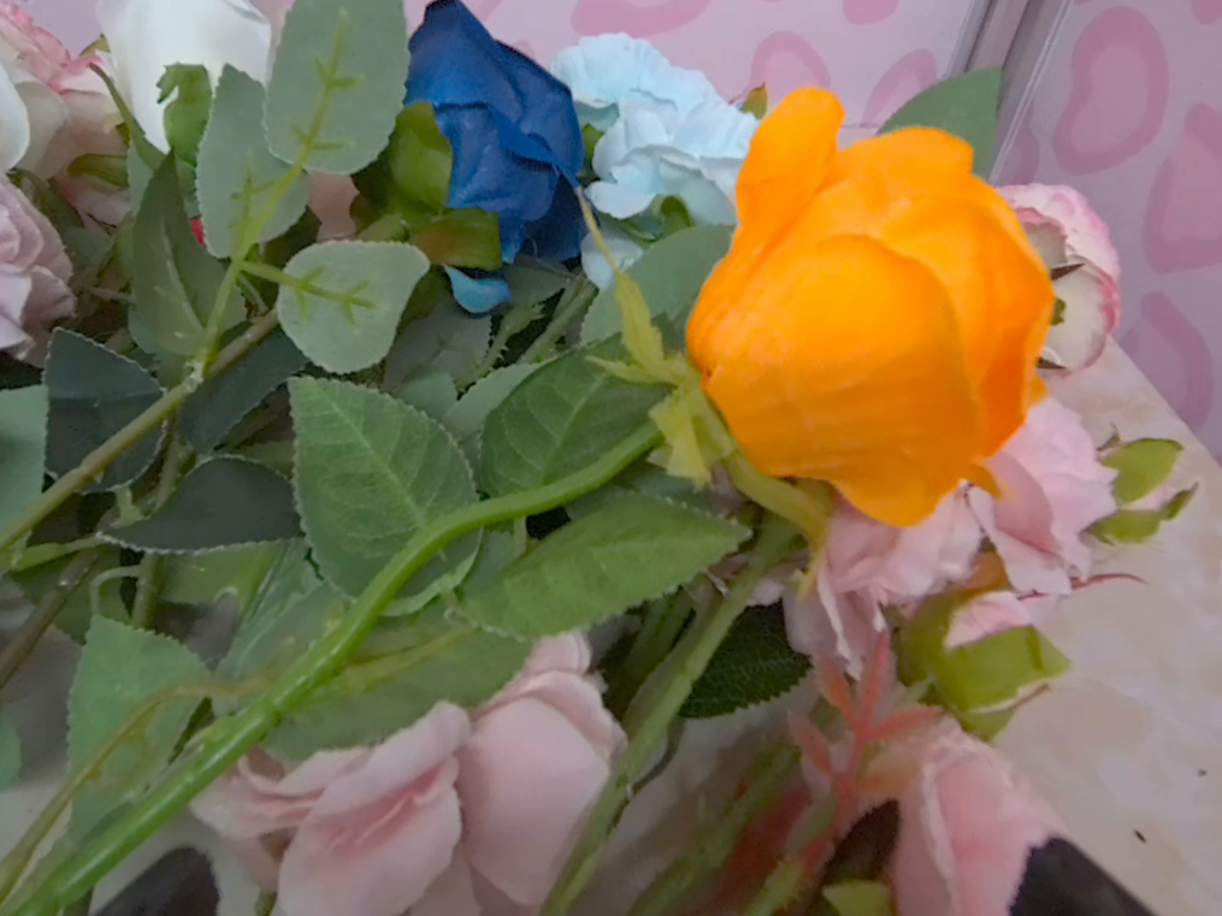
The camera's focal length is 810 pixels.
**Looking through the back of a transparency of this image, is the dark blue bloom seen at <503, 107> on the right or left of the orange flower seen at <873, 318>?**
right

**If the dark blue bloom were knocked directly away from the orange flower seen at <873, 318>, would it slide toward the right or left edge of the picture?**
left

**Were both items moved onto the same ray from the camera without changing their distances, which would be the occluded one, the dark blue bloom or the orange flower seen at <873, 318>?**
the dark blue bloom

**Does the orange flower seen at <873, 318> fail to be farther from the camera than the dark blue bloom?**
yes

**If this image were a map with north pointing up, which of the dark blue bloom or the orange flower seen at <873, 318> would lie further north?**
the dark blue bloom

